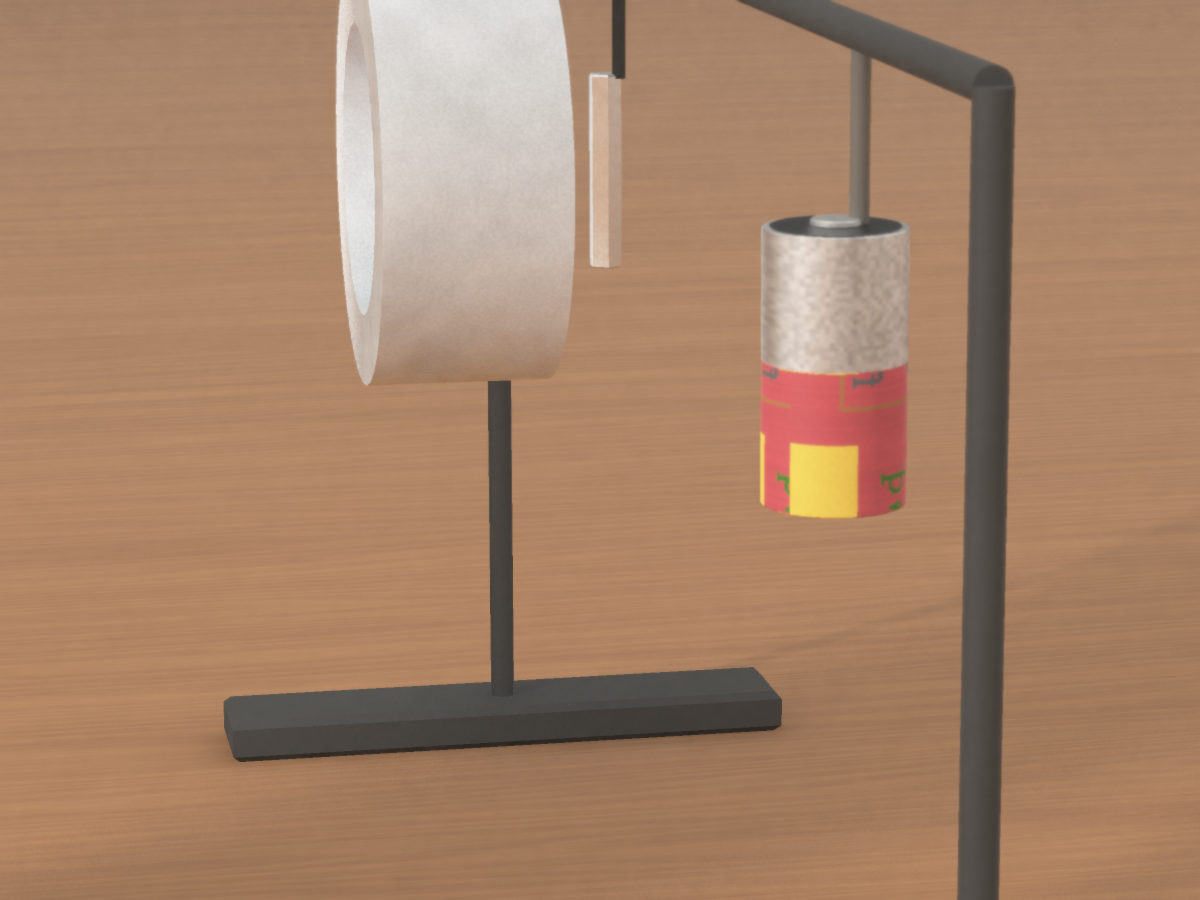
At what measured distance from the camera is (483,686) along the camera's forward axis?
108.1 centimetres

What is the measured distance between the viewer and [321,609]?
1.214 m

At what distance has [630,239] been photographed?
6.411ft

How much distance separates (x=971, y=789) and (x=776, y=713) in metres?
0.491

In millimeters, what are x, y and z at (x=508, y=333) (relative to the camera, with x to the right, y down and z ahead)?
(-23, -30, 934)

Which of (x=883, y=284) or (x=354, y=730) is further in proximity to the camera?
(x=354, y=730)

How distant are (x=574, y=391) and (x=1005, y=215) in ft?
3.280

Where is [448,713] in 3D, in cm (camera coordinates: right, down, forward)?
(-4.3, 7.6, 105.7)

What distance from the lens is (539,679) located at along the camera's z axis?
108.8 cm

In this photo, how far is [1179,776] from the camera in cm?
103.3

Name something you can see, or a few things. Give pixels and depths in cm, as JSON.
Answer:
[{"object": "battery", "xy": [834, 366], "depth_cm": 63.8}]

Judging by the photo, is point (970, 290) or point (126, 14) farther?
point (126, 14)

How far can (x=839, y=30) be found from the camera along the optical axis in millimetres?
641

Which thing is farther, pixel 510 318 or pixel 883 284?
pixel 510 318

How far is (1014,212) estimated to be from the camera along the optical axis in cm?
204.0

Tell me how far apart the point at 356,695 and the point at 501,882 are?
0.456 ft

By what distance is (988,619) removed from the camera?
0.578 m

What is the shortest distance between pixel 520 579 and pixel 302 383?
13.87 inches
